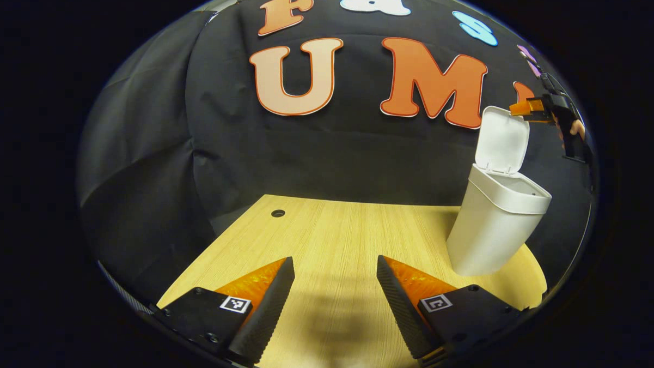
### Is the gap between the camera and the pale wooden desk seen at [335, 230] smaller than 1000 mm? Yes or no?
yes

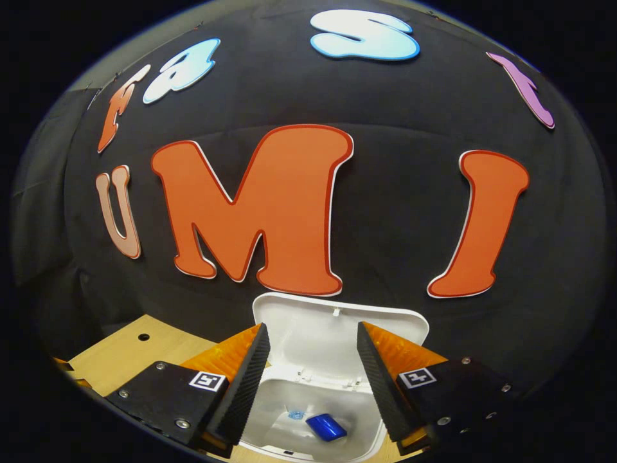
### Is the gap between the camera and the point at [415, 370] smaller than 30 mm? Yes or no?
no

